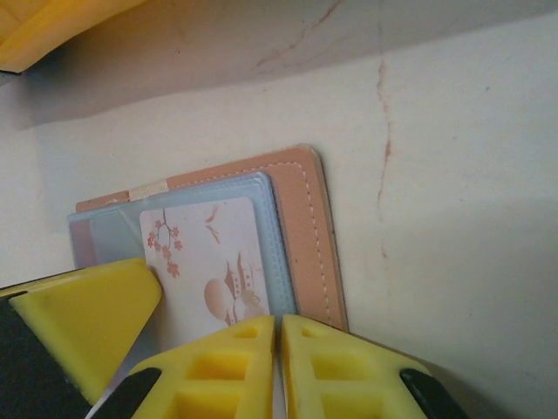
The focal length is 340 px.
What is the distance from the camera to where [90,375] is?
90 millimetres

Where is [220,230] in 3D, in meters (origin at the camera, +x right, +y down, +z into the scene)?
(-0.017, 0.006, 0.104)

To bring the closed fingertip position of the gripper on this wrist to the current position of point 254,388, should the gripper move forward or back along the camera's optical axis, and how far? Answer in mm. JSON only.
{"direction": "back", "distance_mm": 36}

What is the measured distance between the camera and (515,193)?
0.059 metres

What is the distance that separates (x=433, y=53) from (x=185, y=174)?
0.270 feet

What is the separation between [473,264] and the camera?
0.214 feet

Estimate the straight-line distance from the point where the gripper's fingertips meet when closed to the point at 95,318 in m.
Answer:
0.054

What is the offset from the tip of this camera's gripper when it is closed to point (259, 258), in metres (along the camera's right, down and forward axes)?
(-0.006, -0.020, 0.001)

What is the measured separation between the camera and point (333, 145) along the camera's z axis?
81 millimetres

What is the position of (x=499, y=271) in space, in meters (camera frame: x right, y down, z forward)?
(0.041, 0.011, 0.063)

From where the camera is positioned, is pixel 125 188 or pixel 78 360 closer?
pixel 78 360

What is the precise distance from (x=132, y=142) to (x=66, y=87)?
7.4cm

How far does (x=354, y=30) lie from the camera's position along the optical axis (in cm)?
7.4

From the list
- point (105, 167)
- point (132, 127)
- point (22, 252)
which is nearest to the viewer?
point (132, 127)

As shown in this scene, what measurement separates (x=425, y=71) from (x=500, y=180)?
0.082ft

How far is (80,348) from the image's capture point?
0.299 ft

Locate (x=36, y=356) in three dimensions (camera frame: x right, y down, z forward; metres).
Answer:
(-0.061, 0.037, 0.086)

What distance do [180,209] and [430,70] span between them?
85 millimetres

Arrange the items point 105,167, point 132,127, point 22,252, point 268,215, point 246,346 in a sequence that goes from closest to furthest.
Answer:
point 246,346 < point 268,215 < point 132,127 < point 105,167 < point 22,252

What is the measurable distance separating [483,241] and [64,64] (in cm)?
20.7

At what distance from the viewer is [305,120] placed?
0.086m

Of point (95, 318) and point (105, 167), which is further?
point (105, 167)

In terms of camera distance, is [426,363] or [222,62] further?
[222,62]

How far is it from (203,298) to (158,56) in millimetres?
87

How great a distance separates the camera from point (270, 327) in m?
0.082

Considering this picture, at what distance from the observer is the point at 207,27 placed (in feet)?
0.341

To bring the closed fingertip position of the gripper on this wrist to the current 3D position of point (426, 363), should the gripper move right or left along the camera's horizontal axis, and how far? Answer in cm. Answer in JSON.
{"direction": "right", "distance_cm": 3.1}
